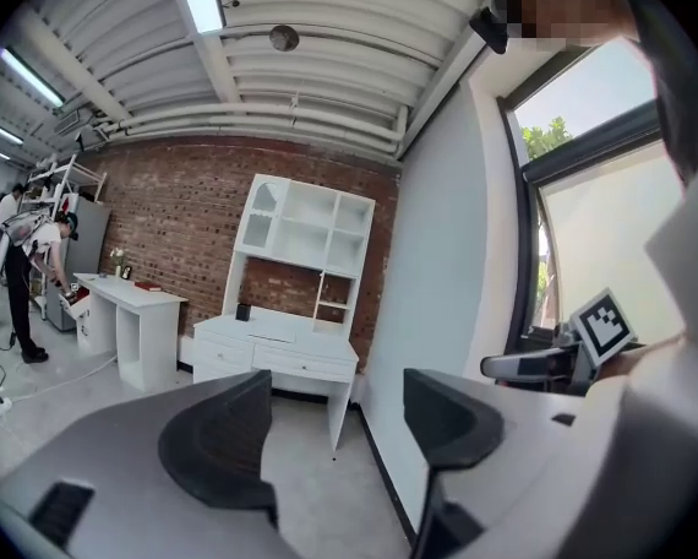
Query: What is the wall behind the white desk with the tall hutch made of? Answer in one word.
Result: Brick
Query: is point x=347, y=186 behind point x=307, y=356 depth-wise
Answer yes or no.
Result: yes
Query: Which one is less deep in the scene, the desk at x=274, y=335 or point x=216, y=196?
Result: the desk at x=274, y=335
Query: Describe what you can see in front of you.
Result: Beyond my gripper's jaws is a room with white desks along a brick wall, a person bending over on the left, and a large window on the right.
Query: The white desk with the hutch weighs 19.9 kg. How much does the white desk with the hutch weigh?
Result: The white desk with the hutch weighs 19.9 kg.
Query: Which has the larger depth value, point x=353, y=258 or point x=341, y=367?
Result: point x=353, y=258
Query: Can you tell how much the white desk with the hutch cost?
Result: No, can't tell its price.
